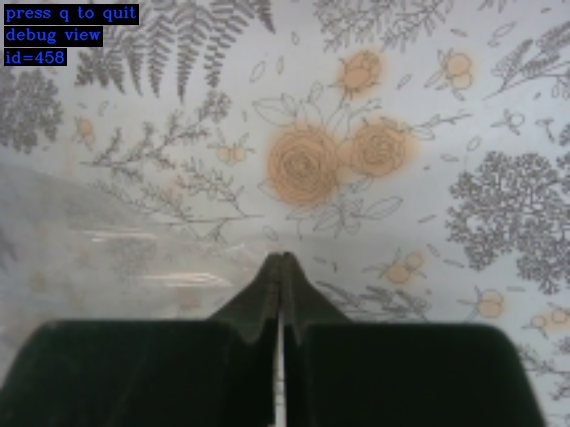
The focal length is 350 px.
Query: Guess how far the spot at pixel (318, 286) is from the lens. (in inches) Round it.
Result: 8
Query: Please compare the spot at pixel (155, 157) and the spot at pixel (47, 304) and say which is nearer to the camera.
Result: spot at pixel (155, 157)
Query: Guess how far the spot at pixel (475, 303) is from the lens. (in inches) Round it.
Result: 7
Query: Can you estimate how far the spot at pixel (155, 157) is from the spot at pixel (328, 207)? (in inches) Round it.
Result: 5
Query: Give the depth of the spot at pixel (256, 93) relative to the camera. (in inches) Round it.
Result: 8
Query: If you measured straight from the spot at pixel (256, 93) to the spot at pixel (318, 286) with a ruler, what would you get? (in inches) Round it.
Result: 4
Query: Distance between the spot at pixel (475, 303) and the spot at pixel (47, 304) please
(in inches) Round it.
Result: 12
